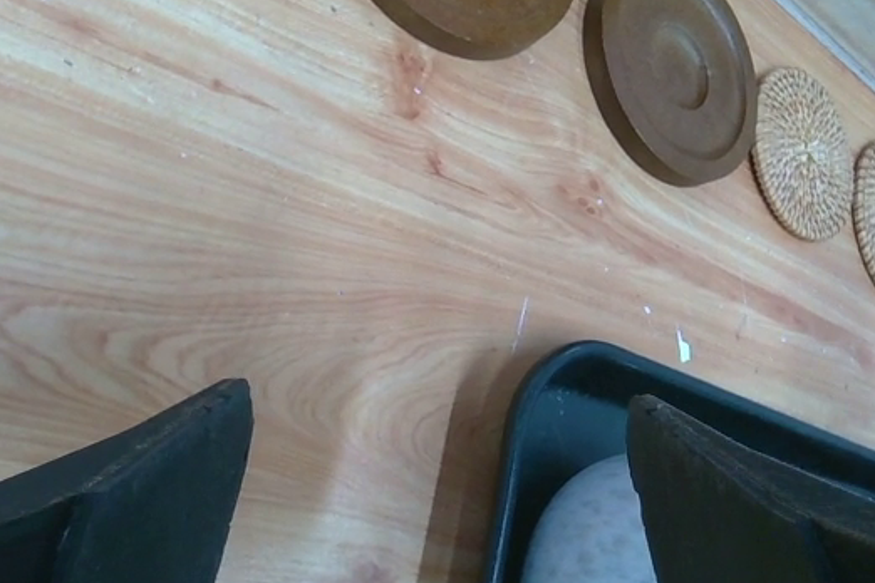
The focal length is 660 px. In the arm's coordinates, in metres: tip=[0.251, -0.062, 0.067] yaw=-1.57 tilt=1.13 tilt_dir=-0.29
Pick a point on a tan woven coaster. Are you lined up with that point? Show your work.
Tan woven coaster: at (803, 170)
Where the gripper would land if lowered vertically: (332, 410)
Offset right in the image ≈ 0.261 m
Offset up in the image ≈ 0.140 m
Image right, in the arm's axes = (cos(yaw), sin(yaw)) = (cos(-1.57), sin(-1.57)) = (0.001, -1.000)
Image up, in the arm's axes = (-sin(yaw), cos(yaw)) = (1.000, 0.001)
Move = offset right × image right + offset up × image up = 0.261 × (0.001, -1.000) + 0.140 × (1.000, 0.001) = (0.140, -0.261) m
Goal = tip + move = (0.251, -0.062) + (0.140, -0.261) = (0.391, -0.323) m
Distance to move = √(0.140² + (-0.261)²) = 0.296 m
Lined up (within 0.02 m)? 0.296 ≥ 0.02, so no
